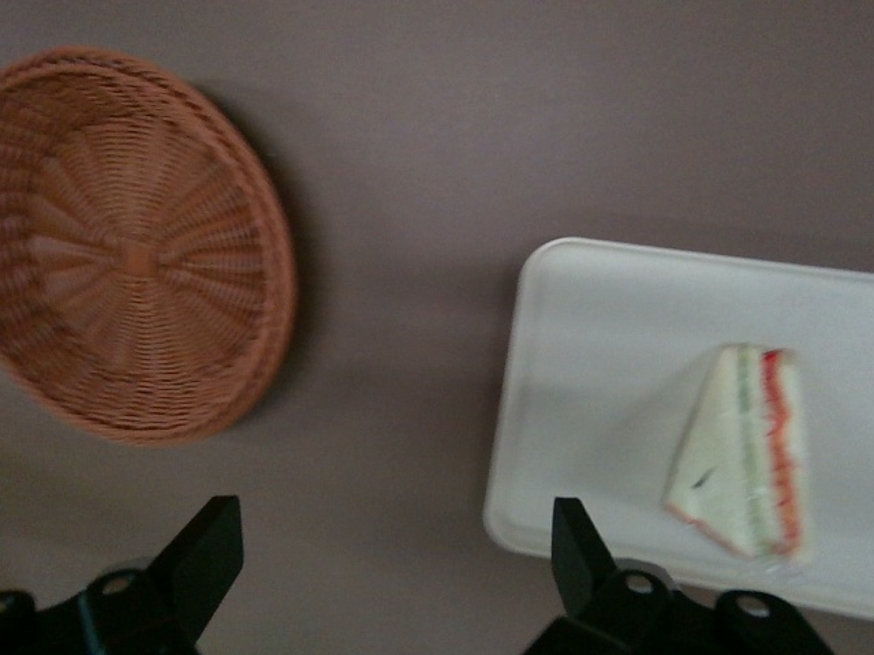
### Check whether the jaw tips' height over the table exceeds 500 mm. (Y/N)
N

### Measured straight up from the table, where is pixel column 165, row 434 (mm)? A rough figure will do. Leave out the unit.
50

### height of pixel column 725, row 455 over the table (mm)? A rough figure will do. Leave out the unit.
39

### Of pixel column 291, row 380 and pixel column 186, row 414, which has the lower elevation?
pixel column 291, row 380

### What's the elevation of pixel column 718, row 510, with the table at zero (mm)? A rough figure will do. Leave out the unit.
50

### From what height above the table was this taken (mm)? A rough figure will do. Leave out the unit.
394

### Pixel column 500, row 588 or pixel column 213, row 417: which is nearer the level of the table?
pixel column 500, row 588

